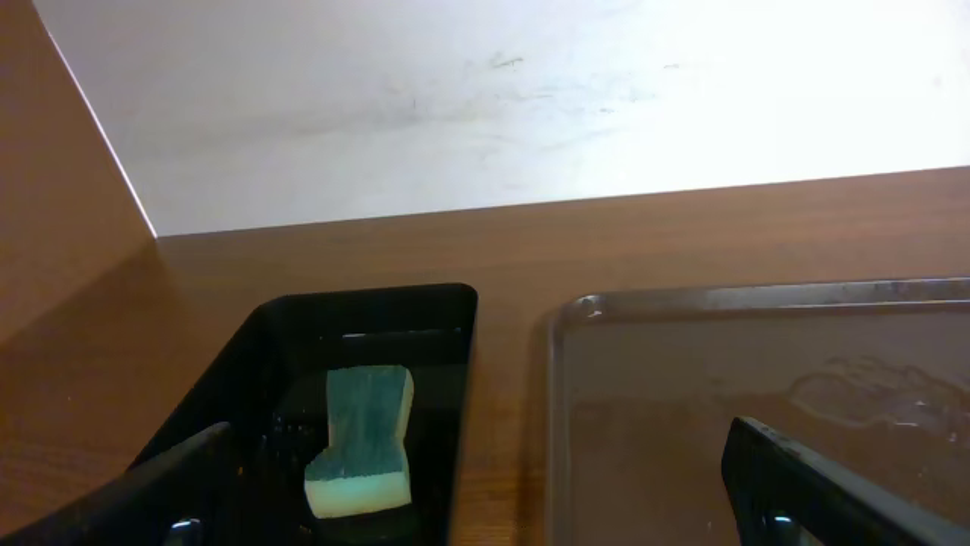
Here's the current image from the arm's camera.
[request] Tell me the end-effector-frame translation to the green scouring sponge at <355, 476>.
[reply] 6.7 centimetres to the left, 13.4 centimetres down, 11.1 centimetres forward
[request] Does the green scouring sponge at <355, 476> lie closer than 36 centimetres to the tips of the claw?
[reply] yes
